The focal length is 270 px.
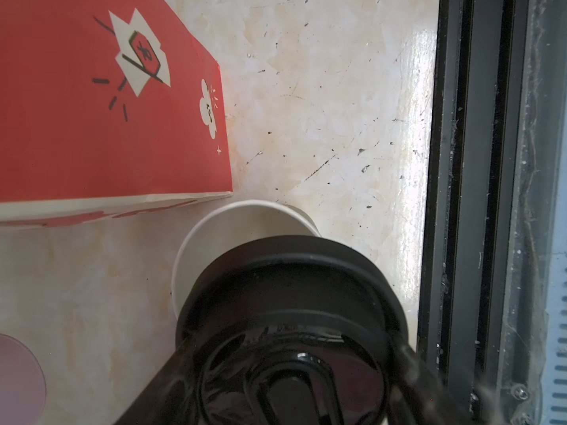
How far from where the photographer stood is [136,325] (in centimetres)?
27.5

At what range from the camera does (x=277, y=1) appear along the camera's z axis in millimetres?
219

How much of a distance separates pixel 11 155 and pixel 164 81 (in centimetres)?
7.7

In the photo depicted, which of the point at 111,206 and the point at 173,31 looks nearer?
the point at 111,206

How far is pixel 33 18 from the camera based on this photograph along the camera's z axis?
0.231 feet

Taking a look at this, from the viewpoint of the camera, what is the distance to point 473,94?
8.13 inches

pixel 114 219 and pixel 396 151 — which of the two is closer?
pixel 396 151

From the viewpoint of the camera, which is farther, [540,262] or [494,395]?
[494,395]

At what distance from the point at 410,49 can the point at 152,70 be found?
198 mm

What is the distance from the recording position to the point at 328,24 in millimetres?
216

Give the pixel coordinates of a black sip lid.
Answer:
[287, 298]

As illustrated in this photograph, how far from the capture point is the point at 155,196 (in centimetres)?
12.9

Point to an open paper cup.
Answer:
(238, 226)

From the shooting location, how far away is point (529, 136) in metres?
0.201

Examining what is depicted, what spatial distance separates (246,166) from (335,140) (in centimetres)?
8.2

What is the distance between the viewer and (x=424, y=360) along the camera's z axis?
239mm

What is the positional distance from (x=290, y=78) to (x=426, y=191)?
0.148 m

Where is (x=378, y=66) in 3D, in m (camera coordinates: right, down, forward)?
(0.080, -0.114, 0.214)

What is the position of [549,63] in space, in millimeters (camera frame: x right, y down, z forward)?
(203, -107, 193)
